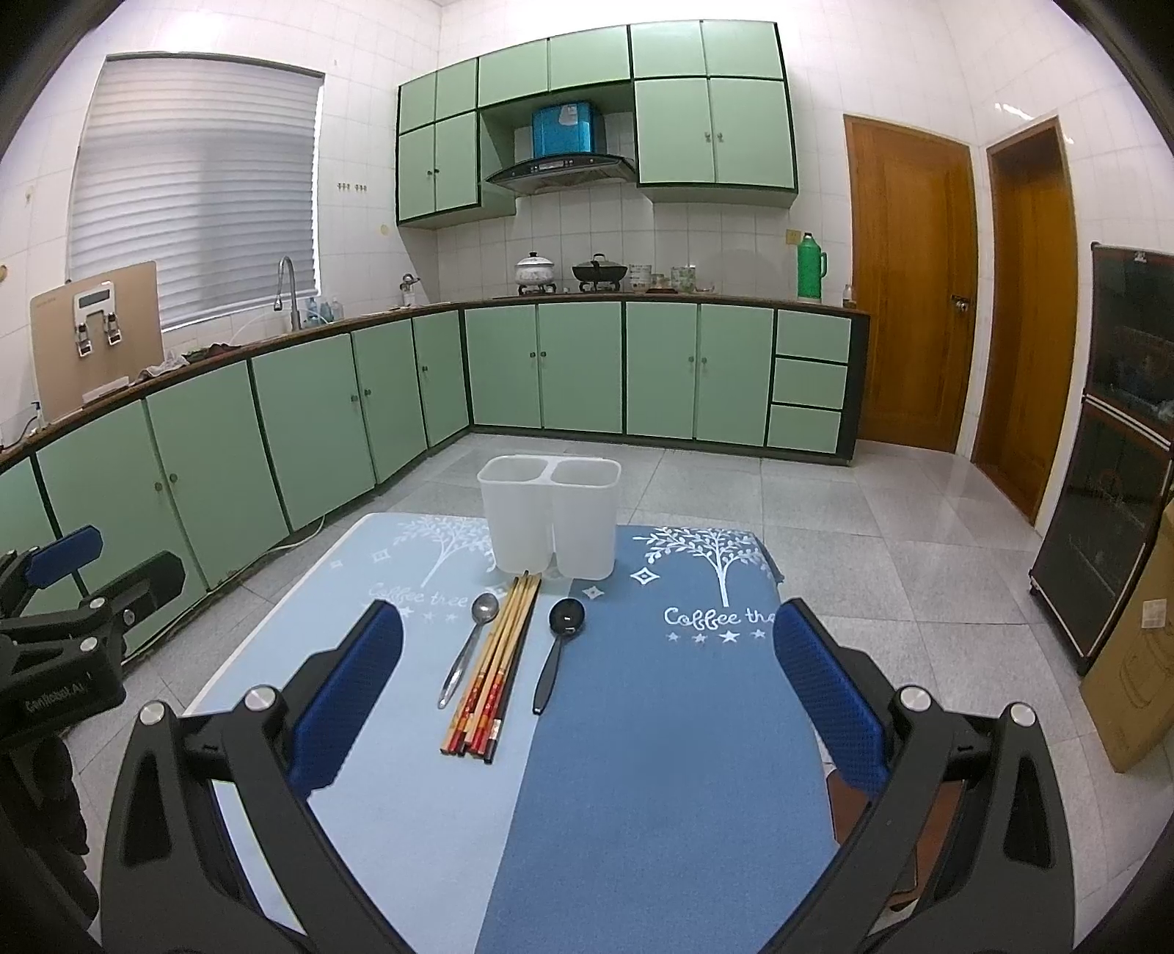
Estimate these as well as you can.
width of the white two-compartment holder?
[A] 0.143 m
[B] 0.283 m
[A] 0.143 m
distance from camera to the black spoon near (x=569, y=614)?
[A] 0.433 m
[B] 0.904 m
[A] 0.433 m
How far does the white two-compartment holder near (x=548, y=505) sit from the metal spoon near (x=486, y=604)?
[A] 0.074 m
[B] 0.125 m
[C] 0.212 m
[B] 0.125 m
